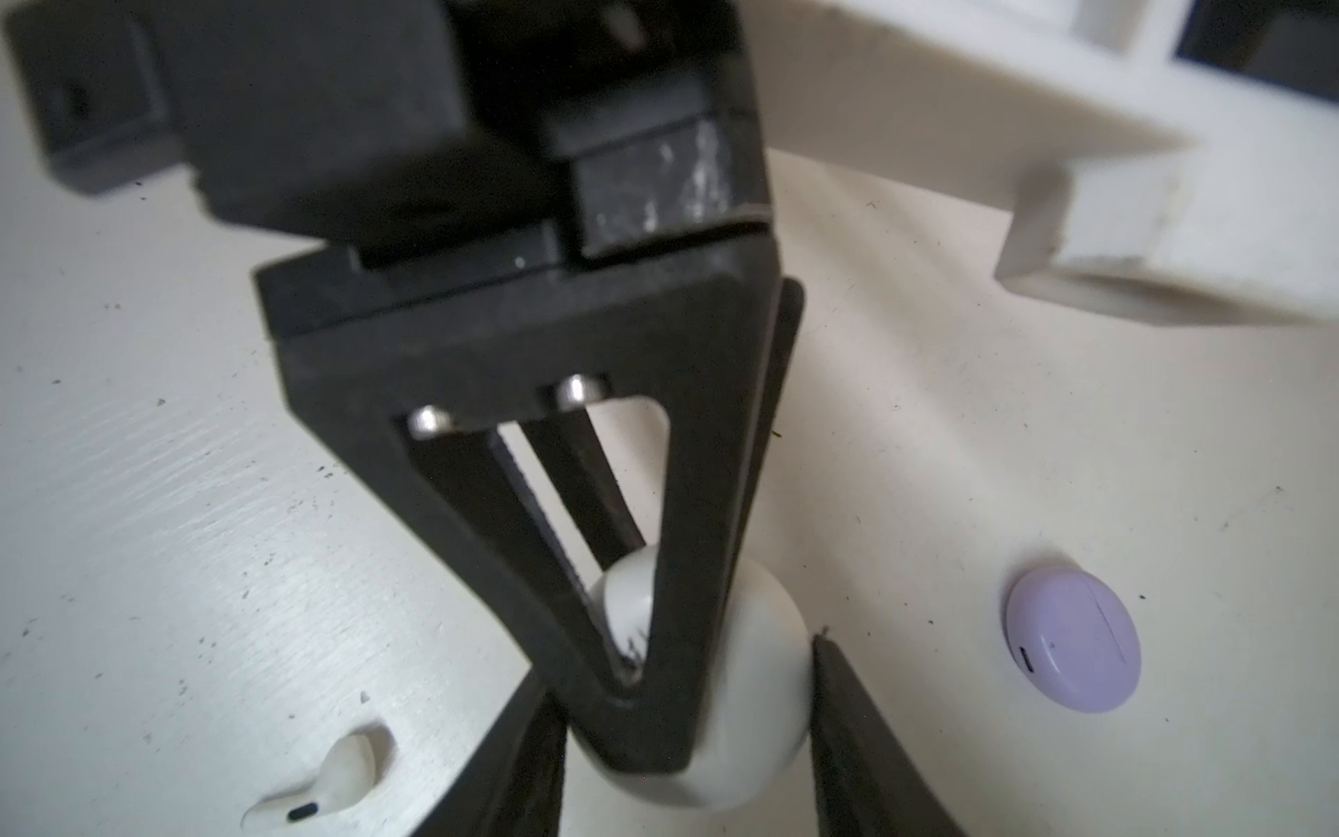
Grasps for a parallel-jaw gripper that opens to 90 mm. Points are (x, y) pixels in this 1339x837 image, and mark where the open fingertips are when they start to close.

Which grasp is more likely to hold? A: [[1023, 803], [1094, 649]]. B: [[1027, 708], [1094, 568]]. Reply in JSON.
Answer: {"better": "B", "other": "finger_hits_object"}

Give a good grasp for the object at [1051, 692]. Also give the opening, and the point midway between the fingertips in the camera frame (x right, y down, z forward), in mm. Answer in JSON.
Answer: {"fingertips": [[1024, 701], [1091, 567]], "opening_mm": 68, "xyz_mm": [157, 85, 194]}

